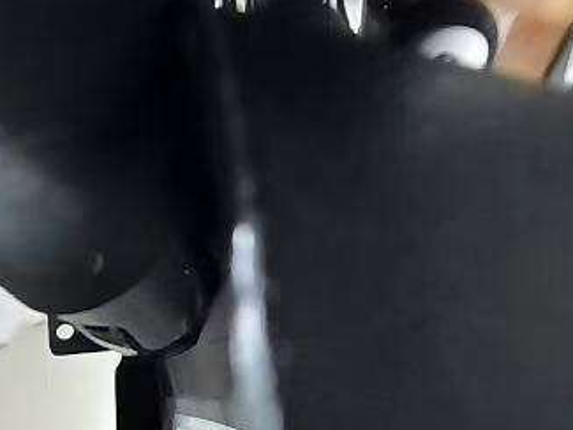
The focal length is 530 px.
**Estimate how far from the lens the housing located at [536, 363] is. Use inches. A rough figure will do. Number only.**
2

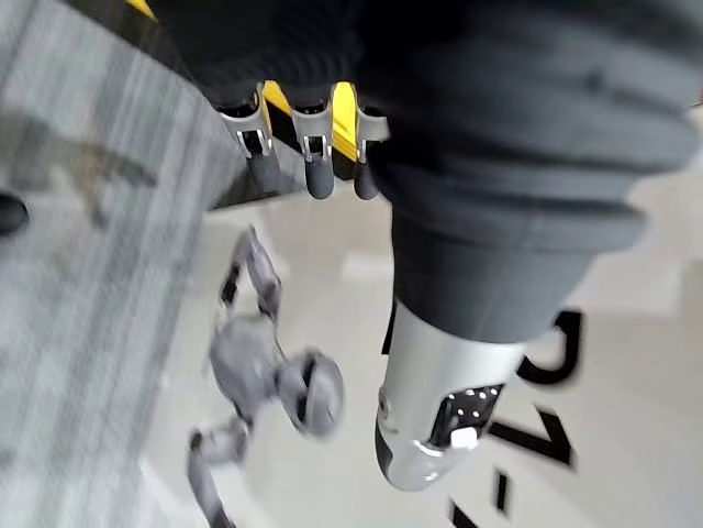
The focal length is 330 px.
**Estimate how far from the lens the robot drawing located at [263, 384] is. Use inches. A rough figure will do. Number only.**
13

